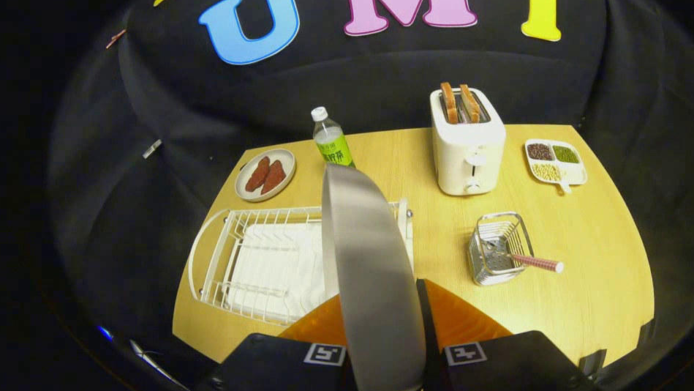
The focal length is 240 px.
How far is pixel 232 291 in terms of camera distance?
1.451 feet

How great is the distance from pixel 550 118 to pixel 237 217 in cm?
107.2

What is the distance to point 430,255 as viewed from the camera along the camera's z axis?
1.263 feet

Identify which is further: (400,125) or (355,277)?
(400,125)

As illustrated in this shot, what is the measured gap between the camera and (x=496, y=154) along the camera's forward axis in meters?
0.343

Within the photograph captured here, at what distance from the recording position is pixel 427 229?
1.378ft

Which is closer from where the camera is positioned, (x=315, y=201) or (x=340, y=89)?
(x=315, y=201)

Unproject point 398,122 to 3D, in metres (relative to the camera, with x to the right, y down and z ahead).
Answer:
(0.152, -0.260, 0.701)

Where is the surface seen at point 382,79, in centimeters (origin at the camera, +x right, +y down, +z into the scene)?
(8.3, -36.2, 57.8)

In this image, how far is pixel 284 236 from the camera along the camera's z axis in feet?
1.614

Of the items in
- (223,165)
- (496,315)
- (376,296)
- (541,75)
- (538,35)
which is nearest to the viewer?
(376,296)

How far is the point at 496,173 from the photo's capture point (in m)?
0.383

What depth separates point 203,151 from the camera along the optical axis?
2.811 ft

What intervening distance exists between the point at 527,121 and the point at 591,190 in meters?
0.428

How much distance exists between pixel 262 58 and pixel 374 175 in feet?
1.610

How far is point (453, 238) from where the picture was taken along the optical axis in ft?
1.282

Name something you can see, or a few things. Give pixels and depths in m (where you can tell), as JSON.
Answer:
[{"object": "spoon", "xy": [535, 262]}, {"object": "white dish rack", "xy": [254, 267], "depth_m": 0.469}, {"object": "wire basket", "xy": [499, 249]}, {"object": "steel plate", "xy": [371, 282]}]

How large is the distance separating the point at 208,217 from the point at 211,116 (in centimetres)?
40.6
